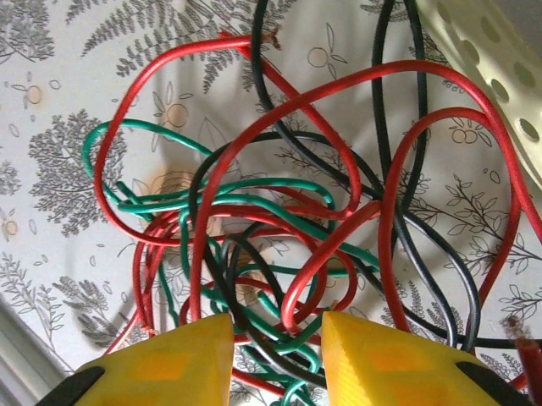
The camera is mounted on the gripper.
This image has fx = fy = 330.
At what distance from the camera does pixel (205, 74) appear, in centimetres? The camera is 14.6cm from pixel (205, 74).
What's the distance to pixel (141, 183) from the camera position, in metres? Estimated at 0.157m.
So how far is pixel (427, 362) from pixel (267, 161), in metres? 0.098m
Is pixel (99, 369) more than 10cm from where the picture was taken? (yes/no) No
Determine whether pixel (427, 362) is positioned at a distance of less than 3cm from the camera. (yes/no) No
